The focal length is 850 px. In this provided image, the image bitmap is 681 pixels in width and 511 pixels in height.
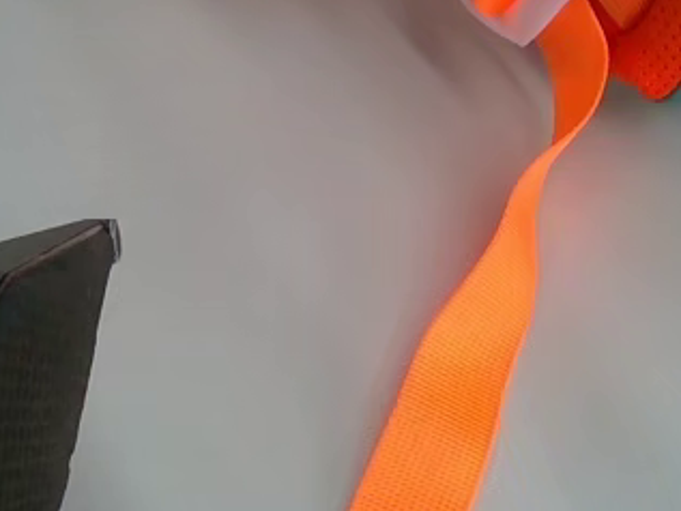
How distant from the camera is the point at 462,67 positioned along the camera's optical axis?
8.43 inches

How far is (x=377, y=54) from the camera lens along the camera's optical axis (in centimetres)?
21.5

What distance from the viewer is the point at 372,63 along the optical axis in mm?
214

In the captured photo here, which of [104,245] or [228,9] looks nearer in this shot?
[104,245]

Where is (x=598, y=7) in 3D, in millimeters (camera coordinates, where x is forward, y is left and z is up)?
(195, -61, 59)

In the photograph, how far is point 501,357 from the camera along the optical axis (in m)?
0.173

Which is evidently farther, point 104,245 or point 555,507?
point 555,507

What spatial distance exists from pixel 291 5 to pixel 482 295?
0.317 feet

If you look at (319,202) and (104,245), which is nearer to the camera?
(104,245)

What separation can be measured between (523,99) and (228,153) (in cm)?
7.5

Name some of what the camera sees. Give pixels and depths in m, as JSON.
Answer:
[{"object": "orange strap", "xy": [450, 421], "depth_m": 0.167}]

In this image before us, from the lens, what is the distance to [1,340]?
0.234 ft

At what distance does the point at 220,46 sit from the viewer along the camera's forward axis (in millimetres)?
214

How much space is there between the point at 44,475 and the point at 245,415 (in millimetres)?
88

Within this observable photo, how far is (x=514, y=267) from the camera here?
0.181m

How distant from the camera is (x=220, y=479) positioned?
0.162 m

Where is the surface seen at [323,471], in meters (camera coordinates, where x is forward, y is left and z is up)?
(0.164, 0.003, -0.041)

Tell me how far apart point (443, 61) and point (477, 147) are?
2.8cm
